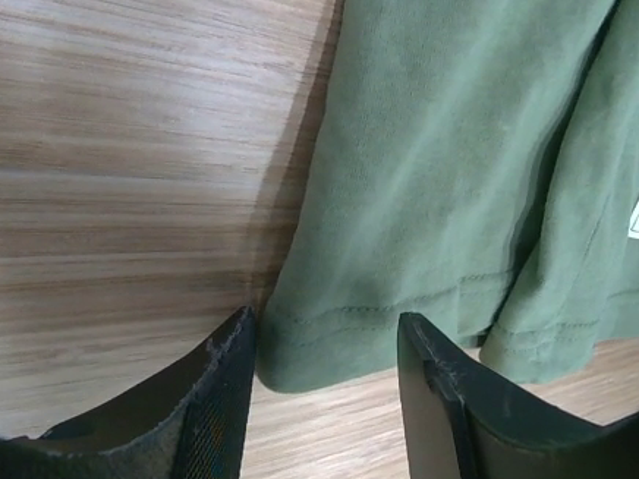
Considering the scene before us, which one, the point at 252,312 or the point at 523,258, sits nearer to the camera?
the point at 252,312

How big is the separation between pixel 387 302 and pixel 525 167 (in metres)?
0.063

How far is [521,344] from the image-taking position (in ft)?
0.642

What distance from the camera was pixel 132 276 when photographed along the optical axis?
5.04 inches

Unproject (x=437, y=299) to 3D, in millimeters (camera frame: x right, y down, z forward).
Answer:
(36, 18, 173)

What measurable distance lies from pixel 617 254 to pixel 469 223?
0.254 ft

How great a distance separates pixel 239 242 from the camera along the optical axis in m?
0.140

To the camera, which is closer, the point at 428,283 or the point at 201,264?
the point at 201,264

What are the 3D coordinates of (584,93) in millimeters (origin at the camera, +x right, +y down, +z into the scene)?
(82, -45, 175)

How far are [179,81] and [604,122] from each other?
12.8cm

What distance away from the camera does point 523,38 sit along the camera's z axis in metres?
0.154

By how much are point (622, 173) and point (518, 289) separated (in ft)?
0.175

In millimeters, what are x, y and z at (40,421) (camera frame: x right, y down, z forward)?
(-62, 41, 130)

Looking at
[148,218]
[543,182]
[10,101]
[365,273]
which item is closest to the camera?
[10,101]

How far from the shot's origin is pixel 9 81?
0.331ft

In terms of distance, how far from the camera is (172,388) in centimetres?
9.0

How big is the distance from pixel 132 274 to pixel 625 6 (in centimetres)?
15.6

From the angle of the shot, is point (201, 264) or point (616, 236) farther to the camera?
point (616, 236)

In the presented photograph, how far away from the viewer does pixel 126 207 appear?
12.1 centimetres

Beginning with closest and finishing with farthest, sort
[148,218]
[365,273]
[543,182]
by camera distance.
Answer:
[148,218] → [365,273] → [543,182]

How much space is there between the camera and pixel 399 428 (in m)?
0.213

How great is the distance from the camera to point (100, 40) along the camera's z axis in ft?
0.348

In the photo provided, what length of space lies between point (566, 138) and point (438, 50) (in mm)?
65
